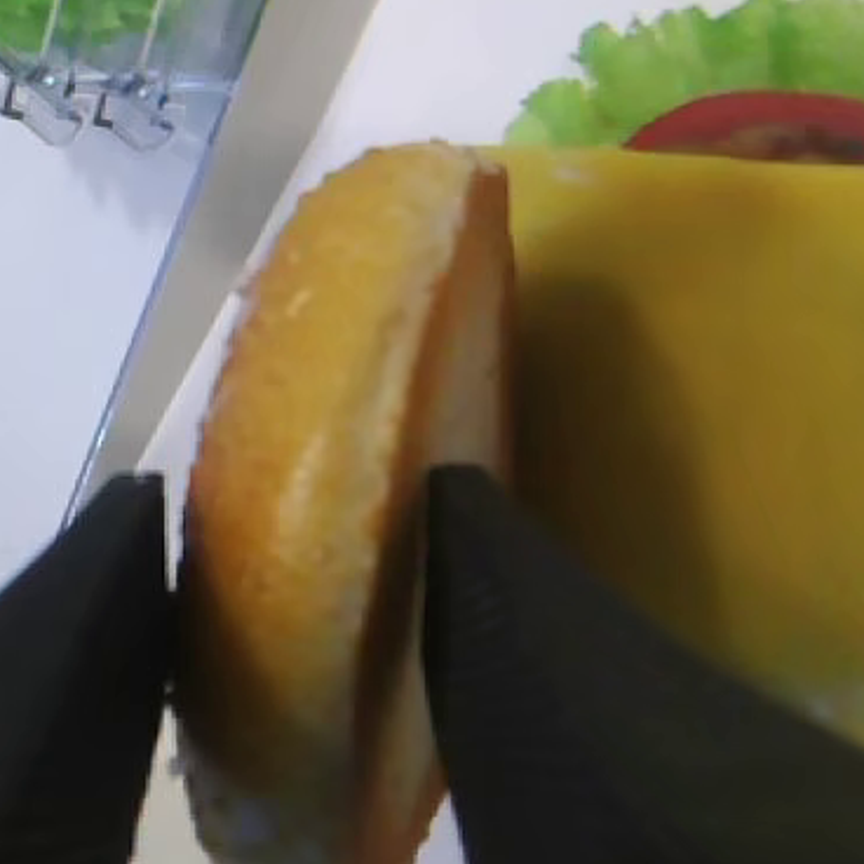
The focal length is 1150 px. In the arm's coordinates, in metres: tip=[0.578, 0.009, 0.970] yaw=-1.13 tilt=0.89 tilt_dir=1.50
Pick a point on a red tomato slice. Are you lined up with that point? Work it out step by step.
Red tomato slice: at (808, 127)
Where the gripper would land, going straight down: (291, 597)
Gap right in the image: about 0.021 m
Gap up in the image: about 0.056 m
Image right, in the arm's axes = (cos(yaw), sin(yaw)) = (cos(-1.13), sin(-1.13)) = (0.427, -0.904)
Image up, in the arm's axes = (-sin(yaw), cos(yaw)) = (0.904, 0.427)
Move = gap right * image right + gap up * image up = 0.021 * (0.427, -0.904) + 0.056 * (0.904, 0.427) = (0.060, 0.005) m
Target = tip + move = (0.578, 0.009) + (0.060, 0.005) = (0.638, 0.014) m
Distance to move = sqrt(0.060^2 + 0.005^2) = 0.060 m
Lined up (within 0.02 m)? 0.060 >= 0.02, so no
